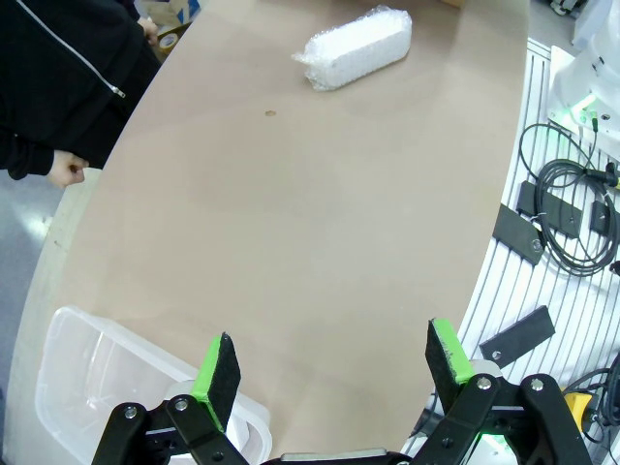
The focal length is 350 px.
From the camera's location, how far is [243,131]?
19.59 inches

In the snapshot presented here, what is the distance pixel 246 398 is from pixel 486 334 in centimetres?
41.6

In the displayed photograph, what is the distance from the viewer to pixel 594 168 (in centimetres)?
56.6

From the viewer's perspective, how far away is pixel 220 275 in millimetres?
464

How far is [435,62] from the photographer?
48.8 centimetres

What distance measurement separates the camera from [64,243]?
1.49 m

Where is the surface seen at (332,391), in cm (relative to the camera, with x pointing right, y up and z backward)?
(3.0, -20.1, -42.3)

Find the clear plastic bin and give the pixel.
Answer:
(78,359)

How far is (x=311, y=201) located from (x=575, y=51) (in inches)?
75.79

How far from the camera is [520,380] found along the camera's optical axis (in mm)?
523

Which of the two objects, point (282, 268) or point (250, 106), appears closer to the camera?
point (282, 268)

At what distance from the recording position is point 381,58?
462mm

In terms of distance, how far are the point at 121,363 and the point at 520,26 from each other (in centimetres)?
89.9

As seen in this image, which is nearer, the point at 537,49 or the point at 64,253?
the point at 537,49

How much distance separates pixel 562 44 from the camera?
1.32 metres

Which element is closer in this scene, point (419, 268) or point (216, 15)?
point (419, 268)

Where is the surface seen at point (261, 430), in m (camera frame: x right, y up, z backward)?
(-0.051, -0.203, -0.326)

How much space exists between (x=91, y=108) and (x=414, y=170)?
58.2cm
